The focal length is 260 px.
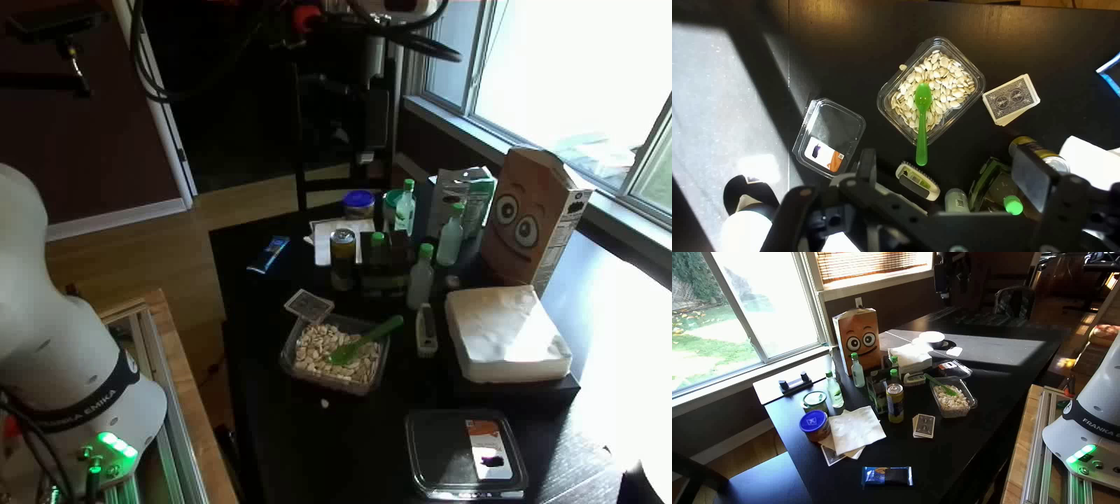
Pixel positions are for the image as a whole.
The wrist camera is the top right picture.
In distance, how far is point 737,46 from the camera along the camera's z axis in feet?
1.989

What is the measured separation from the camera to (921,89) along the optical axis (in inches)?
21.08

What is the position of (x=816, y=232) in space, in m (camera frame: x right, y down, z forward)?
(-0.034, 0.045, 0.109)

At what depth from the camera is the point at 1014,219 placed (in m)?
0.095

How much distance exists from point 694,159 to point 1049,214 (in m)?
0.843

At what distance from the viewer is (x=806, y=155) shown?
24.36 inches

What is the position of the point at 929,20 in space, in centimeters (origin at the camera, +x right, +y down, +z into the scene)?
(6.4, -21.9, 52.5)

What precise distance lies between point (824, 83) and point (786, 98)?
4.09 inches

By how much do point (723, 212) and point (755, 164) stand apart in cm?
18.3

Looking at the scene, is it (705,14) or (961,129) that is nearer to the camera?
(961,129)

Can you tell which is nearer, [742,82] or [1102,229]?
[1102,229]

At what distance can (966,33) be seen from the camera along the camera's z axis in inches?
20.34

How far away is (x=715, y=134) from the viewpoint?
25.93 inches

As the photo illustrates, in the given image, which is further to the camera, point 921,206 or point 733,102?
point 733,102

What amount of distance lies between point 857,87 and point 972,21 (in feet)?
0.905

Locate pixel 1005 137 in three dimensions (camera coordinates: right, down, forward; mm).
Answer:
(227, 19, 540)

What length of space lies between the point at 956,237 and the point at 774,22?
64.5cm

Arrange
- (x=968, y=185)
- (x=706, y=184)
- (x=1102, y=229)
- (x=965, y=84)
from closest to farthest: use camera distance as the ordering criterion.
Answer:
(x=1102, y=229), (x=965, y=84), (x=968, y=185), (x=706, y=184)

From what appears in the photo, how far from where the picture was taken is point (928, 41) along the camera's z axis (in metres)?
0.530

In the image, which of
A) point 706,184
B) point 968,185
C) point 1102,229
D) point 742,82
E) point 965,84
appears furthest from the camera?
point 706,184

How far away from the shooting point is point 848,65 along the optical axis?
0.567 m

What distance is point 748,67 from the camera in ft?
2.002

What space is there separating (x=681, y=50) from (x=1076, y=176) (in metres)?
0.830
